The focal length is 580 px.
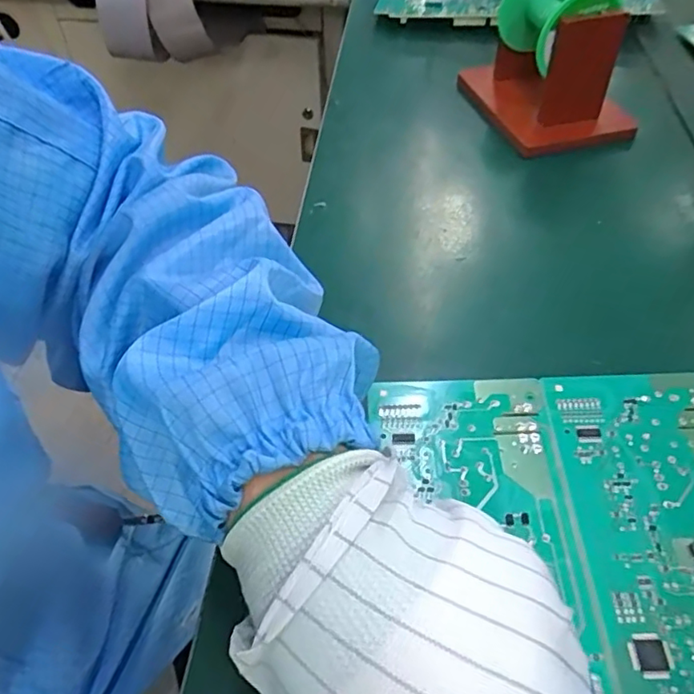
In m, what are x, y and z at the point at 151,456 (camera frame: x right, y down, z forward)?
(-0.066, 0.037, 0.199)

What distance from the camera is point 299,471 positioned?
17.9 centimetres

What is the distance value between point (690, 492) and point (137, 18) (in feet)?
3.472

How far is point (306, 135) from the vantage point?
118.4 cm

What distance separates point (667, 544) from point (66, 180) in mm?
285

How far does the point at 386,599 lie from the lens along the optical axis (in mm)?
156

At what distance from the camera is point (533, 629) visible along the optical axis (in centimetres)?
15.5

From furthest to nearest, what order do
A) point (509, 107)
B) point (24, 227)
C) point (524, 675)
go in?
point (509, 107) → point (24, 227) → point (524, 675)

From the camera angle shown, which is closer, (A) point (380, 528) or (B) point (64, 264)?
(A) point (380, 528)

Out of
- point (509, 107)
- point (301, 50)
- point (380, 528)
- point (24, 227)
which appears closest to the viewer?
point (380, 528)

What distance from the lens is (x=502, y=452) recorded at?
0.257 metres

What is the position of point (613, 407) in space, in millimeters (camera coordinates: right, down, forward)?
(121, 28, 267)

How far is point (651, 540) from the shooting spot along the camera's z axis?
232mm

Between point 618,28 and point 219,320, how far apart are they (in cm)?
38.8

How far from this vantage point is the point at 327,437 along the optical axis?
189 millimetres

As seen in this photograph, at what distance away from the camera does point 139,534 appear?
16.73 inches

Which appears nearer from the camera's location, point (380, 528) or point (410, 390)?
point (380, 528)

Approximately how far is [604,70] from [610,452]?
340 mm

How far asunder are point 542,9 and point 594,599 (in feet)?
1.488

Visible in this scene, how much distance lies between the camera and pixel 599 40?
42.4 cm

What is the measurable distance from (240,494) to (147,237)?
4.69 inches

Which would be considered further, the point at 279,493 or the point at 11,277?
the point at 11,277

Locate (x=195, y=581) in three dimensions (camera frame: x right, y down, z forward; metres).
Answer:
(-0.102, 0.157, 0.395)
